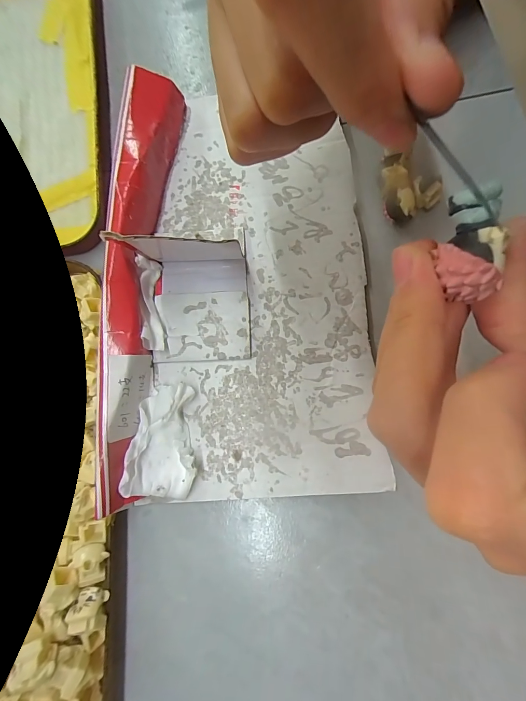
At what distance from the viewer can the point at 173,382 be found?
0.569ft

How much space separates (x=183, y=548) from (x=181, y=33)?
318 mm

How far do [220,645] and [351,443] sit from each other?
112mm

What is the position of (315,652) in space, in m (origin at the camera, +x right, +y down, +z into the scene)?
(0.024, 0.138, 0.148)

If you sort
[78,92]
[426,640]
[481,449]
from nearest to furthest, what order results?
[481,449]
[426,640]
[78,92]

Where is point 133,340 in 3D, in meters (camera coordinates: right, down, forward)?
(-0.062, -0.005, 0.156)

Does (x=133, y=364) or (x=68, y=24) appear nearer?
(x=133, y=364)

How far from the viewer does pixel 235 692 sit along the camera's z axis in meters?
0.147

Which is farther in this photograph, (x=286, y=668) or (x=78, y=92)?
(x=78, y=92)

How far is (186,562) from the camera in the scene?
160mm

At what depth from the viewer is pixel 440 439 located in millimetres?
69

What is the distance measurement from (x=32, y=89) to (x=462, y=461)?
1.023ft

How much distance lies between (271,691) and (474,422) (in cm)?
16.5

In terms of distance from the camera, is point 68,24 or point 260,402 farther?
point 68,24

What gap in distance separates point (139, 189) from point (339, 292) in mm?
119

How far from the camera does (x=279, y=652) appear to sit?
0.149 metres

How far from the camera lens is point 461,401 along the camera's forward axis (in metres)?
0.069

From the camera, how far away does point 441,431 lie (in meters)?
0.070

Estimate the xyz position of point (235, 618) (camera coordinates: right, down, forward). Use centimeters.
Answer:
(-1.3, 12.7, 15.4)

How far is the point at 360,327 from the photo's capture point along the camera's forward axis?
17.3cm

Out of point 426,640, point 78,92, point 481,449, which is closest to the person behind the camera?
point 481,449

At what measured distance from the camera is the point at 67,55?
0.215 m

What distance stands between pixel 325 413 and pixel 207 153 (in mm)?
170
